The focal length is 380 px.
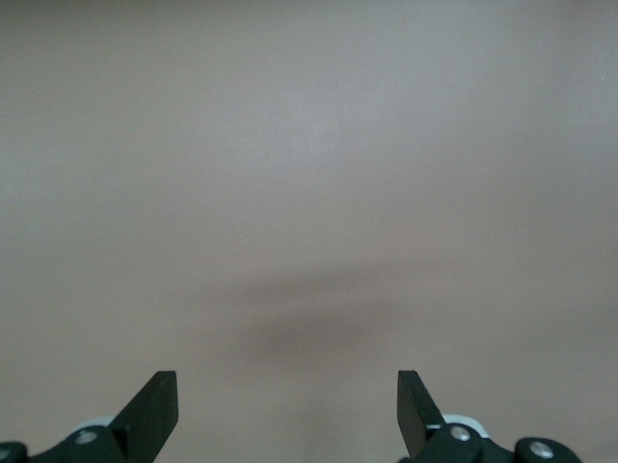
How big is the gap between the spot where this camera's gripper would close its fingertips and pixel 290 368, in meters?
0.50

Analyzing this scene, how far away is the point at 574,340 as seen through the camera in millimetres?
625

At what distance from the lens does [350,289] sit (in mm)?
616

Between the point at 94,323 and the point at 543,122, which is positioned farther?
the point at 94,323

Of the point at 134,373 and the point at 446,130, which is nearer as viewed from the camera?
the point at 446,130

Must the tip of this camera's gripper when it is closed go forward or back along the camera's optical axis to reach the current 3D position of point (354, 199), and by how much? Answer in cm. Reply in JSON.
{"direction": "forward", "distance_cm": 43.1}

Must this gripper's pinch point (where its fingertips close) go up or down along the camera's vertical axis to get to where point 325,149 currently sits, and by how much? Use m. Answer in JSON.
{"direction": "up", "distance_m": 0.198}

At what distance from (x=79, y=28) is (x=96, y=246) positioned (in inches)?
13.20

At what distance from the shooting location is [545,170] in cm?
58.7

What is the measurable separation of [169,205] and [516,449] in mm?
583

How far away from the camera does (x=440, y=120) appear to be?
0.58 m

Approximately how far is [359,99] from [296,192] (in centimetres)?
17.2

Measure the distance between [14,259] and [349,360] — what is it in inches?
22.84

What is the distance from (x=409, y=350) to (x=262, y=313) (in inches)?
10.07

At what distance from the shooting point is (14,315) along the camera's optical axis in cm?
62.4

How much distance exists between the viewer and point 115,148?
586 mm

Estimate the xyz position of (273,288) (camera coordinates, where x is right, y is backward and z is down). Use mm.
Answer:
(-63, -617, 88)

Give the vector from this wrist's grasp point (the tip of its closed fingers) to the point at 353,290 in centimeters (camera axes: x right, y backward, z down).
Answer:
(7.9, -45.2, 2.8)

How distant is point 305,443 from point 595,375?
0.51 meters

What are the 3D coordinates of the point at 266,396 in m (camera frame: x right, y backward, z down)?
(-0.077, -0.642, 0.278)

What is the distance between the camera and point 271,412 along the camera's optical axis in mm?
645

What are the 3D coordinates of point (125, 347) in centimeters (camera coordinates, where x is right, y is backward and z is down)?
(-31.8, -63.2, 19.1)

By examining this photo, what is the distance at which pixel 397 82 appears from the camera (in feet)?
1.87

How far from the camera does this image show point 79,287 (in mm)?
618
